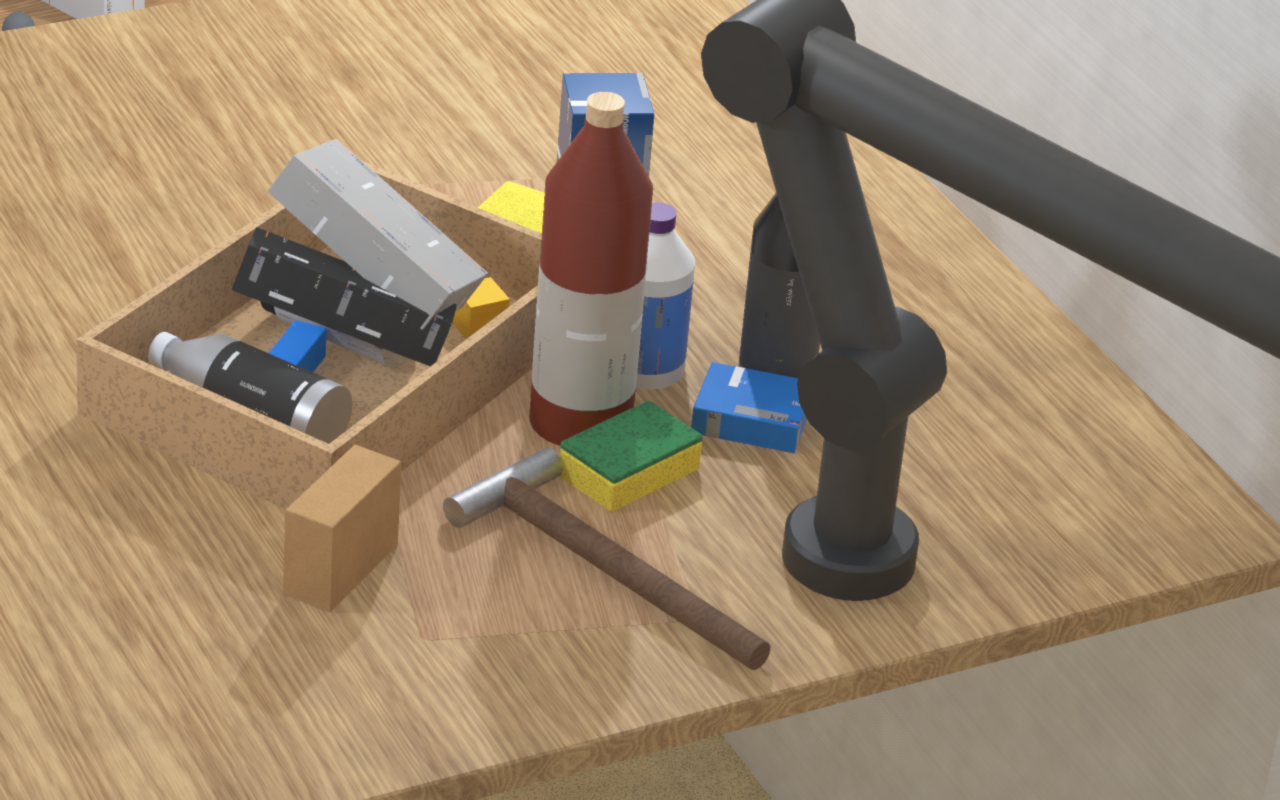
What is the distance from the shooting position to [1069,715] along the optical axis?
3.461 metres

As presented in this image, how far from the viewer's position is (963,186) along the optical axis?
2699 millimetres

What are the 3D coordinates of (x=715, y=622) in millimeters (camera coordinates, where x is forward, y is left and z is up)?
(2873, -59, -173)

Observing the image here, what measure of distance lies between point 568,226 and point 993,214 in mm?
574

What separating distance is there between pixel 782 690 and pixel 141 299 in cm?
65.9

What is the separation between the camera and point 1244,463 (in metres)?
3.107

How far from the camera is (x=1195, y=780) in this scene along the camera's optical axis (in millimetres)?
3280

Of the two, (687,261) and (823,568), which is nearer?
(823,568)

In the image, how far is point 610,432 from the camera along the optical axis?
3055mm

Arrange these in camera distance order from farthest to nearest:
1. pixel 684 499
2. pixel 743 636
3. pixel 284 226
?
1. pixel 284 226
2. pixel 684 499
3. pixel 743 636

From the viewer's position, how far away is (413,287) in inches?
121.07

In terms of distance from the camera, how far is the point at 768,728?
4071 mm

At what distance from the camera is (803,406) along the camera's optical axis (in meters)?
2.882

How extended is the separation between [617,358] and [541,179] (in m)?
0.440

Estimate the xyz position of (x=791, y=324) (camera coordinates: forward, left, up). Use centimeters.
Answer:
(313.5, -12.9, 6.4)

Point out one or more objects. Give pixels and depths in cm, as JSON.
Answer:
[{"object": "bottle", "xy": [257, 382], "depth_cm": 302.8}]

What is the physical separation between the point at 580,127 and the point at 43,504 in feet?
1.849

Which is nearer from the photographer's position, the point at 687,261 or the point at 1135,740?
the point at 687,261
